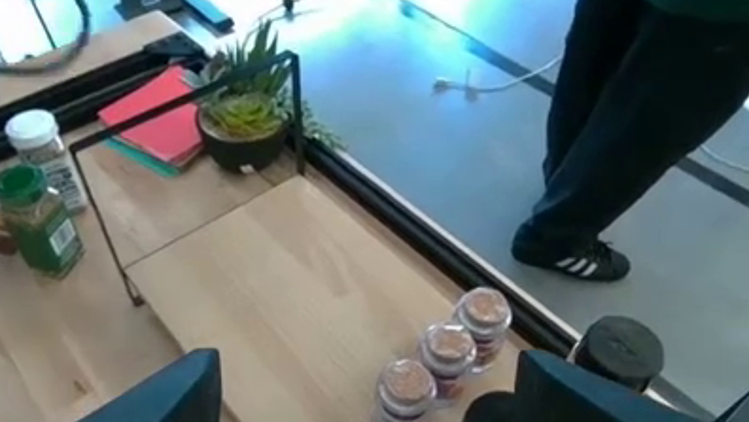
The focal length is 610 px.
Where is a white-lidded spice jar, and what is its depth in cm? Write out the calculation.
Pixel: (31, 127)
Edges: (22, 112), (73, 213)
Apparent span = sqrt((73 - 22)^2 + (213 - 112)^2) = 113 px
Physical span ≈ 11.2 cm
Depth = focal length * physical span / apparent span = 610 * 11.2 / 113 = 60.5 cm
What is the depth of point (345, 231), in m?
0.568
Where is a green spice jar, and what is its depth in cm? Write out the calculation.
Pixel: (34, 216)
Edges: (11, 166), (64, 273)
Apparent span = sqrt((64 - 11)^2 + (273 - 166)^2) = 119 px
Physical span ≈ 11.0 cm
Depth = focal length * physical span / apparent span = 610 * 11.0 / 119 = 56.4 cm
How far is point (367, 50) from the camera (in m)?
2.327
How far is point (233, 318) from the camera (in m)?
0.506
